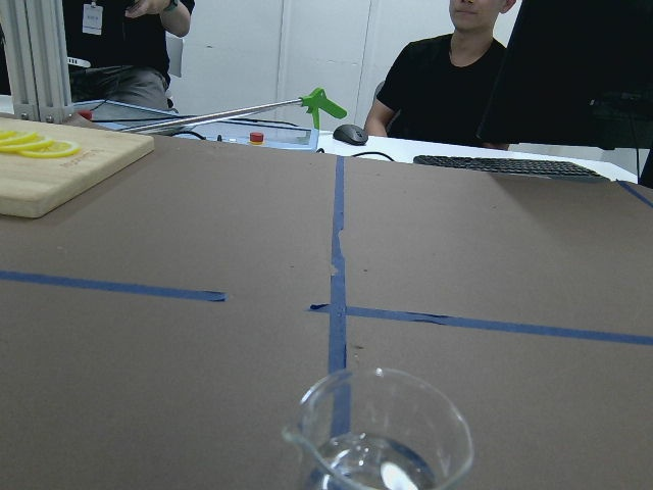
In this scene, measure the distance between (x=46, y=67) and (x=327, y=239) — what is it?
1.503ft

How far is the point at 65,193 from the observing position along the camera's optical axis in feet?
1.320

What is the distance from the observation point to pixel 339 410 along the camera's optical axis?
0.704ft

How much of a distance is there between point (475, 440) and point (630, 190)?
0.602 metres

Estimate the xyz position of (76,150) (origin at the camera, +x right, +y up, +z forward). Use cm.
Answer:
(-25.7, 9.5, 48.2)

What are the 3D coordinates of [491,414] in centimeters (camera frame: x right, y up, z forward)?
(8.0, -8.4, 23.1)

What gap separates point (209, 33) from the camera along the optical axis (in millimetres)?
2361

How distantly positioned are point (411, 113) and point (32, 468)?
1.565 m

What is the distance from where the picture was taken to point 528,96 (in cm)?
69.4

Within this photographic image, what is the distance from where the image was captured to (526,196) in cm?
59.0

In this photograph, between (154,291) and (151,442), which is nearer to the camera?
(151,442)

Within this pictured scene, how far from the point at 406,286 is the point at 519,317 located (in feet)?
0.258

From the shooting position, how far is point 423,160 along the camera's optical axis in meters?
1.064

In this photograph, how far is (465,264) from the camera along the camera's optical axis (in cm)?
38.5

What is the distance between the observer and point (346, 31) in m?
2.347

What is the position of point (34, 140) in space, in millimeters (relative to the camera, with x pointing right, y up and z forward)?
(-297, 104, 477)

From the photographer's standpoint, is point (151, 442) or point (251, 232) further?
point (251, 232)

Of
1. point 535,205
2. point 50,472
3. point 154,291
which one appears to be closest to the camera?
point 50,472

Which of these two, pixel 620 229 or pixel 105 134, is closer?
pixel 620 229

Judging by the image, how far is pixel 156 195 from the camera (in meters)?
0.448

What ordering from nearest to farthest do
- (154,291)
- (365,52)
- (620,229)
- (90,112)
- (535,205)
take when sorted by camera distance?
(154,291), (620,229), (535,205), (90,112), (365,52)

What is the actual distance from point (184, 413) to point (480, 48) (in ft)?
5.029

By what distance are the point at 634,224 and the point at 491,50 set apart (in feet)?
3.655
